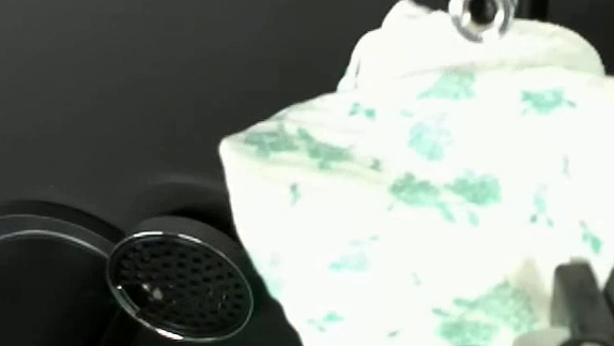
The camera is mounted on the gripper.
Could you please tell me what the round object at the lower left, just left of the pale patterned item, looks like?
A round, perforated disc with a shiny rim

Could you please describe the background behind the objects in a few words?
A plain, dark surface

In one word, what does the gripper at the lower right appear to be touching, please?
Cloth

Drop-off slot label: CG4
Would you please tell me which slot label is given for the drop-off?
The drop-off slot label is CG4.

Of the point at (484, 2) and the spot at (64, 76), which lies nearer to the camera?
Going with the point at (484, 2).

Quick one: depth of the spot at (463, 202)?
Close to 16.8 cm.

